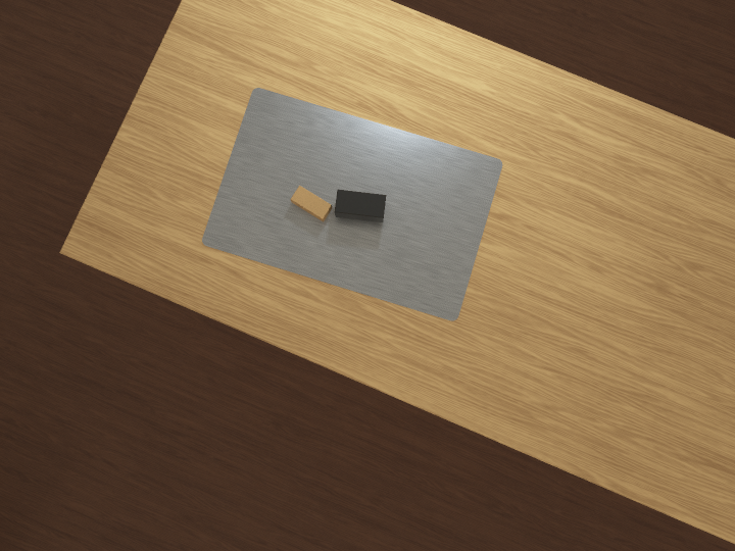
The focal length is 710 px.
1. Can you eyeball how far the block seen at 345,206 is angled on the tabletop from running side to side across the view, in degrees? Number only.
7
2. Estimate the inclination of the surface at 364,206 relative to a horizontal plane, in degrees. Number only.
0
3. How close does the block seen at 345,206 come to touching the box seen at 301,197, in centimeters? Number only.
0.7
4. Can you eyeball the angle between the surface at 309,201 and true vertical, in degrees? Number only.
90
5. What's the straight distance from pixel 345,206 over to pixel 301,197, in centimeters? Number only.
7.4
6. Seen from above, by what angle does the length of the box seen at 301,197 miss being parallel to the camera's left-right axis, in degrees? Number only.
32
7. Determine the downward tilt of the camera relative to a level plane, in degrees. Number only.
83
